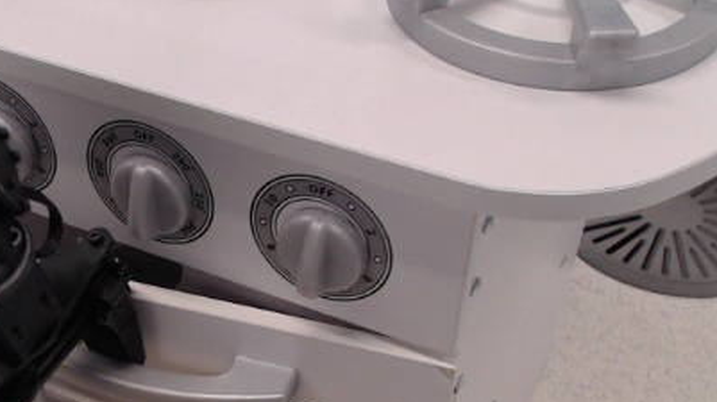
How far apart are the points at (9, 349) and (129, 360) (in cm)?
7.8
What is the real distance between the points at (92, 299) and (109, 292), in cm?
0.9
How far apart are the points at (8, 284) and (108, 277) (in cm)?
8.0
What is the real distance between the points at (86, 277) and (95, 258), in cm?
0.9
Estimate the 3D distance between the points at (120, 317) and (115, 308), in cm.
0.7
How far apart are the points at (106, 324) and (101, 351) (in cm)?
3.8
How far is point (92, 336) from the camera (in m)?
0.482
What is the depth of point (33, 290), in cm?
41.0
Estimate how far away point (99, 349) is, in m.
0.490
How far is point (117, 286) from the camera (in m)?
0.451
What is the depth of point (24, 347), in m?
0.419
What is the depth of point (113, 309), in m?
0.452
